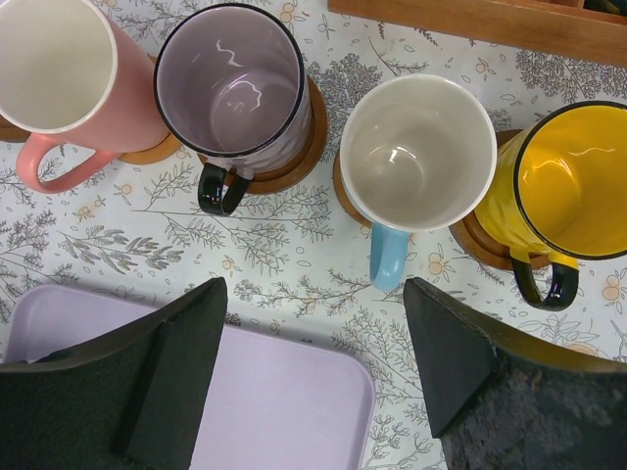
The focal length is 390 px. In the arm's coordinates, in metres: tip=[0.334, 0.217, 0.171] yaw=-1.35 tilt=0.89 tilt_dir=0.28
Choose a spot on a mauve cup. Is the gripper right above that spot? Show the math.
Mauve cup: at (231, 92)
Going straight down, the gripper lands at: (331, 265)
Gap right in the image ≈ -0.076 m
Gap up in the image ≈ 0.135 m
Image right, in the arm's axes = (cos(yaw), sin(yaw)) = (cos(-1.35), sin(-1.35)) = (0.219, -0.976)
Image up, in the arm's axes = (-sin(yaw), cos(yaw)) = (0.976, 0.219)
Move = gap right × image right + gap up × image up = -0.076 × (0.219, -0.976) + 0.135 × (0.976, 0.219) = (0.115, 0.104) m
Goal = tip + move = (0.334, 0.217) + (0.115, 0.104) = (0.449, 0.321) m
Length of the move = √(0.115² + 0.104²) = 0.155 m
Lined up (within 0.02 m)? 0.155 ≥ 0.02, so no
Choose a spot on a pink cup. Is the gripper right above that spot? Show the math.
Pink cup: at (76, 77)
Going straight down, the gripper lands at: (331, 265)
Gap right in the image ≈ -0.168 m
Gap up in the image ≈ 0.129 m
Image right, in the arm's axes = (cos(yaw), sin(yaw)) = (cos(-1.35), sin(-1.35)) = (0.219, -0.976)
Image up, in the arm's axes = (-sin(yaw), cos(yaw)) = (0.976, 0.219)
Move = gap right × image right + gap up × image up = -0.168 × (0.219, -0.976) + 0.129 × (0.976, 0.219) = (0.089, 0.192) m
Goal = tip + move = (0.334, 0.217) + (0.089, 0.192) = (0.423, 0.409) m
Length of the move = √(0.089² + 0.192²) = 0.212 m
Lined up (within 0.02 m)? 0.212 ≥ 0.02, so no
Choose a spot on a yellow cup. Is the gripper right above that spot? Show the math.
Yellow cup: at (554, 203)
Going straight down, the gripper lands at: (331, 265)
Gap right in the image ≈ 0.169 m
Gap up in the image ≈ 0.048 m
Image right, in the arm's axes = (cos(yaw), sin(yaw)) = (cos(-1.35), sin(-1.35)) = (0.219, -0.976)
Image up, in the arm's axes = (-sin(yaw), cos(yaw)) = (0.976, 0.219)
Move = gap right × image right + gap up × image up = 0.169 × (0.219, -0.976) + 0.048 × (0.976, 0.219) = (0.084, -0.154) m
Goal = tip + move = (0.334, 0.217) + (0.084, -0.154) = (0.418, 0.063) m
Length of the move = √(0.084² + (-0.154)²) = 0.175 m
Lined up (within 0.02 m)? 0.175 ≥ 0.02, so no
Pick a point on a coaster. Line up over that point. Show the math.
Coaster: at (468, 234)
Going straight down, the gripper lands at: (331, 265)
Gap right in the image ≈ 0.106 m
Gap up in the image ≈ 0.024 m
Image right, in the arm's axes = (cos(yaw), sin(yaw)) = (cos(-1.35), sin(-1.35)) = (0.219, -0.976)
Image up, in the arm's axes = (-sin(yaw), cos(yaw)) = (0.976, 0.219)
Move = gap right × image right + gap up × image up = 0.106 × (0.219, -0.976) + 0.024 × (0.976, 0.219) = (0.047, -0.098) m
Goal = tip + move = (0.334, 0.217) + (0.047, -0.098) = (0.381, 0.119) m
Length of the move = √(0.047² + (-0.098)²) = 0.109 m
Lined up to begin with (within 0.02 m)? 0.109 ≥ 0.02, so no
